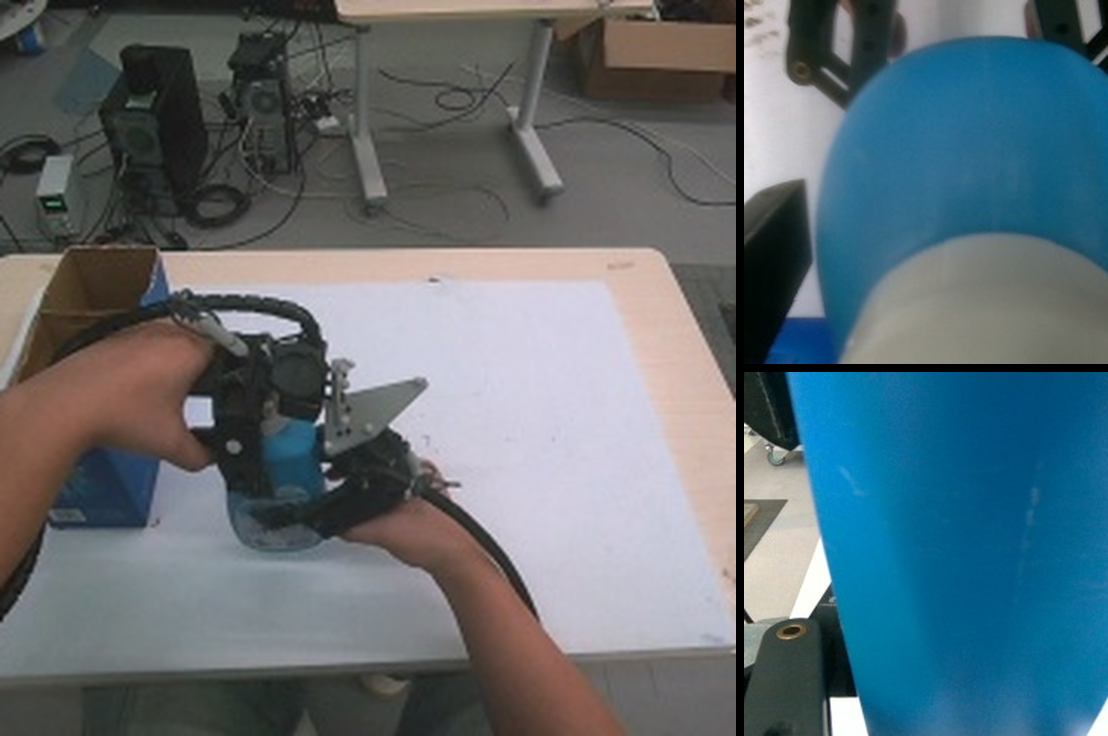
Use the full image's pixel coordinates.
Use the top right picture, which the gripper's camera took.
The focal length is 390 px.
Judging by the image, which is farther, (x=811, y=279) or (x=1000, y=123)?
(x=811, y=279)

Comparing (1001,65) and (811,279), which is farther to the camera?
(811,279)

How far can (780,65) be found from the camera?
0.826ft

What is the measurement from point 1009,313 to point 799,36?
0.098 metres

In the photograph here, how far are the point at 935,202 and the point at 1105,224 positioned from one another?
31 mm

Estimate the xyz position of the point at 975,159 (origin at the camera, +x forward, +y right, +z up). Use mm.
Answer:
(70, 9, 4)

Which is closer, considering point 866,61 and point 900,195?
point 900,195

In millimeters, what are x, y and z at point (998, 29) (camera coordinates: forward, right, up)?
(241, 44, 93)

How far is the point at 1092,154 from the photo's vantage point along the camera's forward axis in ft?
0.232

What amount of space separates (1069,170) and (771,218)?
0.063 m

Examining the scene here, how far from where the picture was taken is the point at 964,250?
6.1 centimetres

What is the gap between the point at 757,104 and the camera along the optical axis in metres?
0.259

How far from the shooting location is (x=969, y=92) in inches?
2.91

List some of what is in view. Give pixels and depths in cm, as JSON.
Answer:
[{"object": "rounded blue shoulder", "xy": [989, 156], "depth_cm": 7.0}]

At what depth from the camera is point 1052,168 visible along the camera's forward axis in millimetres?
70

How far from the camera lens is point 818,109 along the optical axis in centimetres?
25.9

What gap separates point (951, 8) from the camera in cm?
23.9

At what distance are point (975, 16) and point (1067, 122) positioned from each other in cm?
19.1
